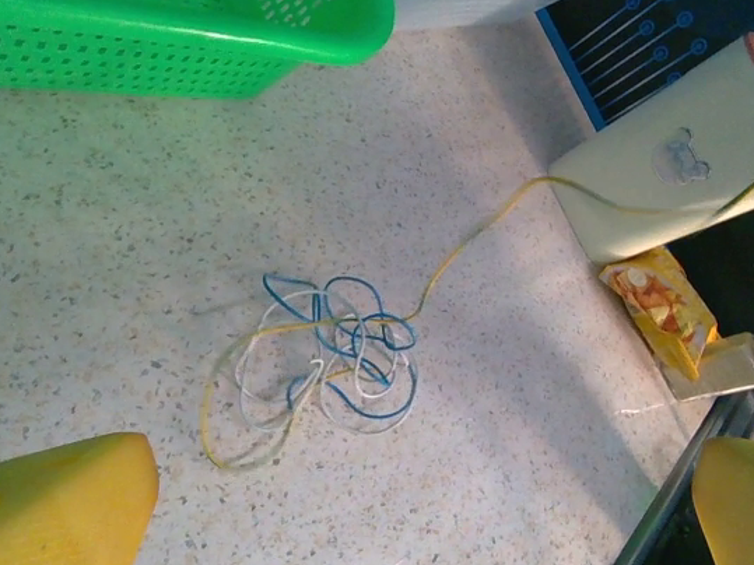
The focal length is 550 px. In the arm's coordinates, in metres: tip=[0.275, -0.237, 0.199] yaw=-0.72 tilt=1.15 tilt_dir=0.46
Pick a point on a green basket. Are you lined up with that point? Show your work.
Green basket: pixel (209, 14)
Going straight down, the gripper lands at: (126, 530)
Error right in the image: about -0.042 m (as if seen from straight overhead; perspective puts the point's pixel right of the landing spot)
Error up in the image: about 0.178 m
Image right, in the arm's axes = (cos(yaw), sin(yaw)) = (cos(-0.72), sin(-0.72)) = (0.752, -0.659)
Image up, in the arm's axes = (-sin(yaw), cos(yaw)) = (0.659, 0.752)
Move = error right * image right + error up * image up = -0.042 * (0.752, -0.659) + 0.178 * (0.659, 0.752) = (0.086, 0.162) m
Target = tip + move = (0.275, -0.237) + (0.086, 0.162) = (0.361, -0.075) m
Length of the move = sqrt(0.086^2 + 0.162^2) = 0.183 m
Lined up (within 0.02 m)? 0.183 >= 0.02, so no
